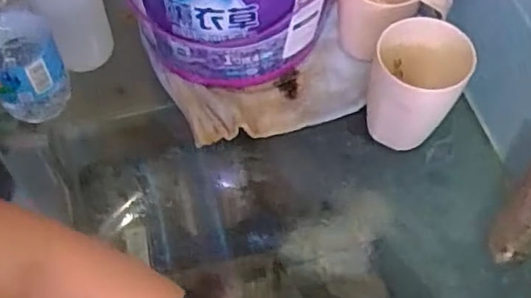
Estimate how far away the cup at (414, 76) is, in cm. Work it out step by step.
Opposite edges: (416, 16), (416, 148)
True span ~ 11.6 cm
Apparent span = 148 - 16 = 132 px
Focal length ~ 590 px
Distance = focal length * true span / apparent span = 590 * 11.6 / 132 = 51.8 cm
